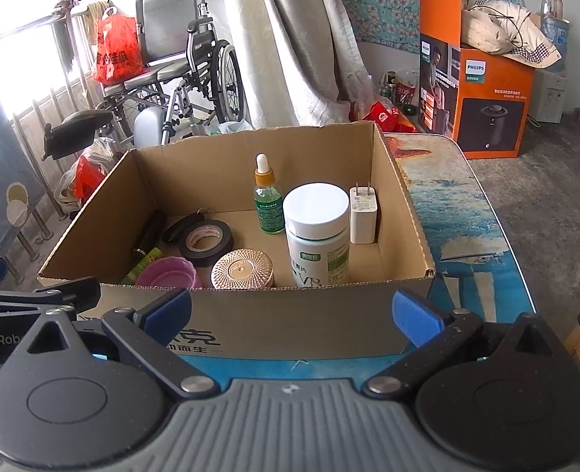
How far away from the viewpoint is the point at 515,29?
0.906 m

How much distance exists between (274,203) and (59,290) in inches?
10.18

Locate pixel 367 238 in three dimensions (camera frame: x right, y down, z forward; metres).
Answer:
(0.088, 0.003, 0.357)

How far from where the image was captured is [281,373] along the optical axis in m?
0.262

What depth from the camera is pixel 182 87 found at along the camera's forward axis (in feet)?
3.739

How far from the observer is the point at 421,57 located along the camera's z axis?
134.6 centimetres

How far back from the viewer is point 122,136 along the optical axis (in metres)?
1.464

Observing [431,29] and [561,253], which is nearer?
[561,253]

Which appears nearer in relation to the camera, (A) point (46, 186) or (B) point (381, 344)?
(B) point (381, 344)

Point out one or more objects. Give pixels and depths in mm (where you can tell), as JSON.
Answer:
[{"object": "green glass dropper bottle", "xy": [267, 204]}, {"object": "table", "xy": [469, 229], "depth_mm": 356}, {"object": "faceted rose-gold lid", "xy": [242, 270], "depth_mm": 298}, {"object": "white rectangular wall charger", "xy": [364, 218], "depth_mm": 339}, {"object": "brown corrugated cardboard box", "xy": [244, 323], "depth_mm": 221}, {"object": "tall white plastic supplement bottle", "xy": [317, 240], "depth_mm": 247}]

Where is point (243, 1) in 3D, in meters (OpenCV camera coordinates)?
(-0.186, -0.917, 0.997)

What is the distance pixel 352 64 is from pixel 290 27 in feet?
1.174

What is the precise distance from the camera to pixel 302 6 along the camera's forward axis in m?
1.004

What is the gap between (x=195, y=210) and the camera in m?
0.435

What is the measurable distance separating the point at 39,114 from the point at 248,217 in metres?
1.533

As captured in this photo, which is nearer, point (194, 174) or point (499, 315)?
point (499, 315)

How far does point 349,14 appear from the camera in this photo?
1.511 metres

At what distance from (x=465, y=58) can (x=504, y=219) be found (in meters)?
0.656
